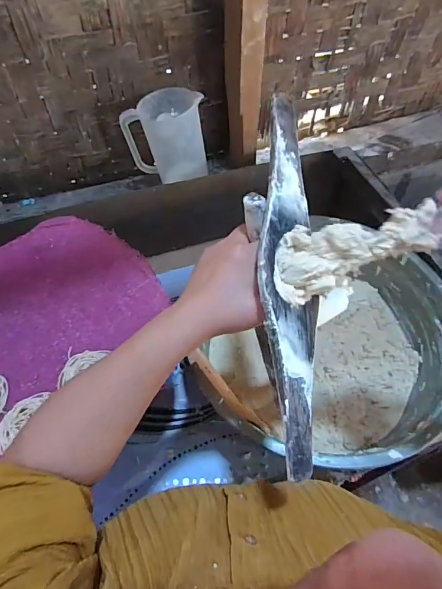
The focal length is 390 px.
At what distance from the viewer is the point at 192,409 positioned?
69.5 cm

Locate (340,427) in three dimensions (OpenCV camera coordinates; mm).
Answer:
(183, 204, 604)

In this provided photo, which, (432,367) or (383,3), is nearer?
(432,367)

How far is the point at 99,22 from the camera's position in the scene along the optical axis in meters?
0.620

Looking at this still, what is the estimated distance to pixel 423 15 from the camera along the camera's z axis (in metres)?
0.824

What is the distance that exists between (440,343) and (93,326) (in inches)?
20.59

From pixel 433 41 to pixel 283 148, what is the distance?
825 millimetres

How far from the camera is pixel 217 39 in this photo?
705 millimetres

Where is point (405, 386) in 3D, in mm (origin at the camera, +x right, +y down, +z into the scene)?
(306, 152, 654)

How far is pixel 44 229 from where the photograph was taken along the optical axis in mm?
640

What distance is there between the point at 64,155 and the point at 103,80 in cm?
18.5

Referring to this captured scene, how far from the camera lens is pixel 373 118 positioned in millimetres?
1012

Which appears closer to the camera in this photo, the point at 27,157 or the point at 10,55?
the point at 10,55

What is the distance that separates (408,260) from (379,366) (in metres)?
0.185

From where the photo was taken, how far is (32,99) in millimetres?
689

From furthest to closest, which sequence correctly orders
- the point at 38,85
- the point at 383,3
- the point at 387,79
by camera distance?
the point at 387,79, the point at 383,3, the point at 38,85

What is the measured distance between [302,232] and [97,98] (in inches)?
23.51

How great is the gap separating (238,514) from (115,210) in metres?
0.566

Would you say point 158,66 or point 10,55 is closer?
point 10,55

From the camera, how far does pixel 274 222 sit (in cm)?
30.6

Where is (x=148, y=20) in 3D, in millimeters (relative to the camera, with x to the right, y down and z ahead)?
(-118, -446, 642)

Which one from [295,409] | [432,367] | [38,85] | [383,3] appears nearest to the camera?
[295,409]

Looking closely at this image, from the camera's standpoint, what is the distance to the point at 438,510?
127.4cm
